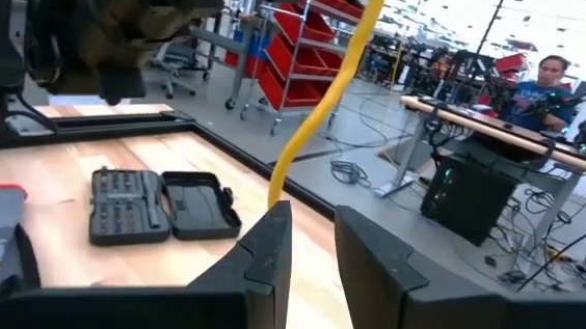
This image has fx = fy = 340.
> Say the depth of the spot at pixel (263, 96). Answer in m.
3.71 m
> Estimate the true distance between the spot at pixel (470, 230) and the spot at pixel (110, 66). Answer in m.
2.63 m
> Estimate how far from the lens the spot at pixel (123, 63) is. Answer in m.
0.24 m
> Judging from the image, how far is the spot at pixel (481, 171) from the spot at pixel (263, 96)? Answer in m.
2.27 m
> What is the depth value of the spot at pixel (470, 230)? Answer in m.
2.41 m
